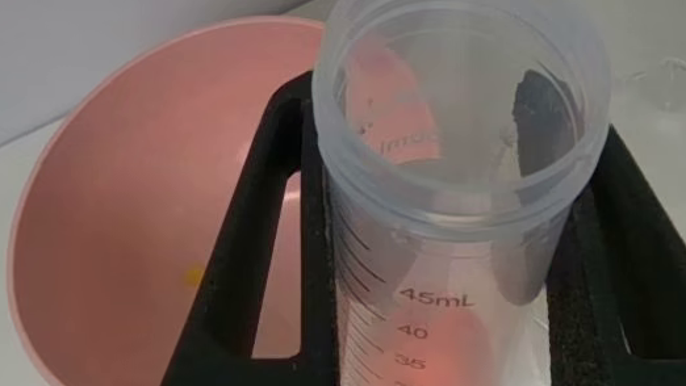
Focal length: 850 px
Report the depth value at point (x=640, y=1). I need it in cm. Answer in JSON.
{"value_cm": 35.8}
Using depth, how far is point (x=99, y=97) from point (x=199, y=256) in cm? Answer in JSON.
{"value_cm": 7.6}
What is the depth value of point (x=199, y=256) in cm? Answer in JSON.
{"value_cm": 34.5}
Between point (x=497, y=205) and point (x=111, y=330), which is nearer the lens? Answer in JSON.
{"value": "point (x=497, y=205)"}
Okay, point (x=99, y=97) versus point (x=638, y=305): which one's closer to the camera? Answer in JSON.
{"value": "point (x=638, y=305)"}
